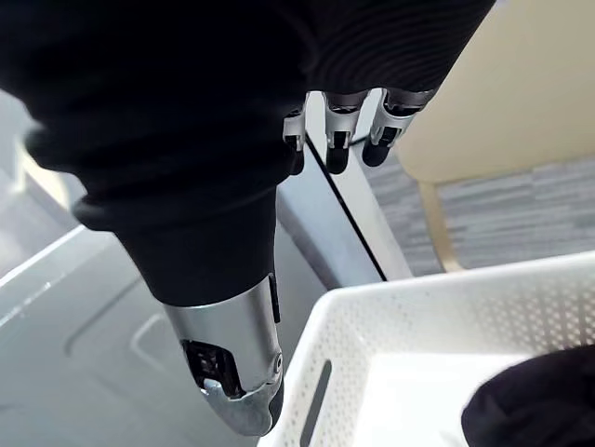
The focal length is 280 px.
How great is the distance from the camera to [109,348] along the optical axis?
1.037 feet

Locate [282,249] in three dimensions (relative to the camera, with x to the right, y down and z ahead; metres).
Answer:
(-0.013, 0.030, 0.551)

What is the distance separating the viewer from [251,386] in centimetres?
7.4

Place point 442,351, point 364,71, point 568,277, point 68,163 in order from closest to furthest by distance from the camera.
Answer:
point 68,163, point 364,71, point 568,277, point 442,351

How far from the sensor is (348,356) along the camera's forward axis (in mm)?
355

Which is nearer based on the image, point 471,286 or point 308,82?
point 308,82

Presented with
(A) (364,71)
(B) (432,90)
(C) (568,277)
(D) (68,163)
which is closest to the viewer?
(D) (68,163)

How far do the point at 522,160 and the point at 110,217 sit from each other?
43.0 centimetres

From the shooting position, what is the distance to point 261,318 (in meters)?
0.068

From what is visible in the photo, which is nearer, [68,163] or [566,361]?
[68,163]

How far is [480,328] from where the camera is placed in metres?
0.301

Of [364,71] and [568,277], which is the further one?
[568,277]

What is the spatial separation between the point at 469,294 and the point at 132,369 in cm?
38.2

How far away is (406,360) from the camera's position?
36.1 cm

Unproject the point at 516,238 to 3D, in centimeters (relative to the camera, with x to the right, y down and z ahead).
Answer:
(78.5, 1.8, 96.5)

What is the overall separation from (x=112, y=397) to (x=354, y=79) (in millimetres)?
389

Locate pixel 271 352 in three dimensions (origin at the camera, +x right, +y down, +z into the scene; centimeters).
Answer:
(-0.5, 3.1, 7.4)

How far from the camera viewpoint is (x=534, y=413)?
238 millimetres

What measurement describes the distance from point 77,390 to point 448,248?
0.535 meters

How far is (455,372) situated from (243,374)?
34.7 cm

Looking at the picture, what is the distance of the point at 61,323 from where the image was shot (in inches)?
11.43

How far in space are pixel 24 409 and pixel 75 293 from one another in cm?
11.2

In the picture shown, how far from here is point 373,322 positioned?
0.357 m
